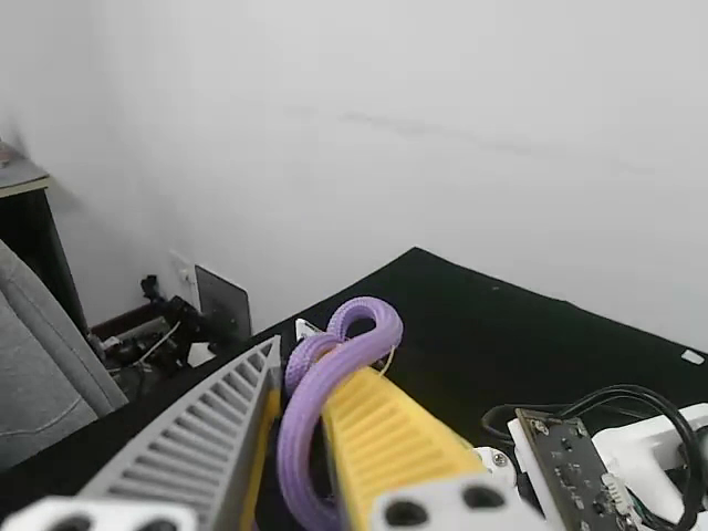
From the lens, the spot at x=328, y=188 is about 1120 millimetres away.
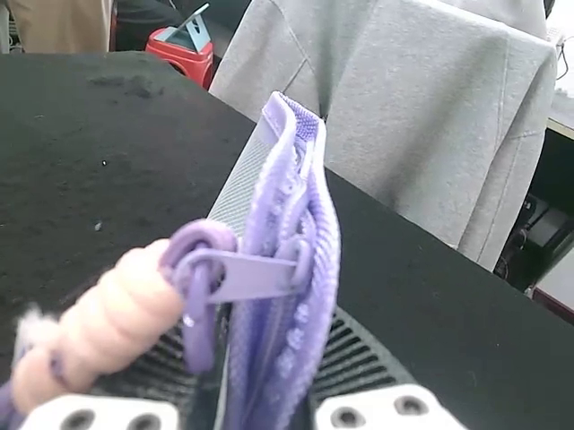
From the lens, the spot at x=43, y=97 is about 523 millimetres away.
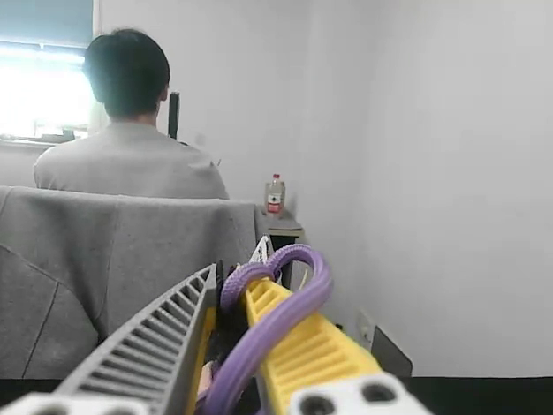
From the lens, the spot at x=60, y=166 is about 831 millimetres away.
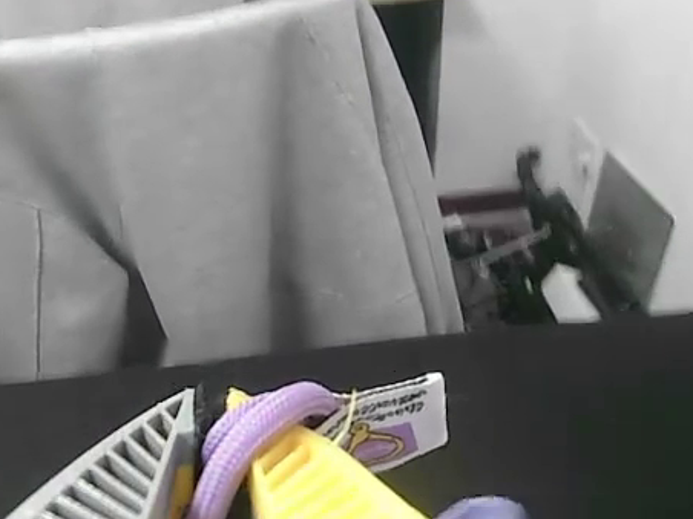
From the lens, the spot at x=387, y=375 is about 606 millimetres away.
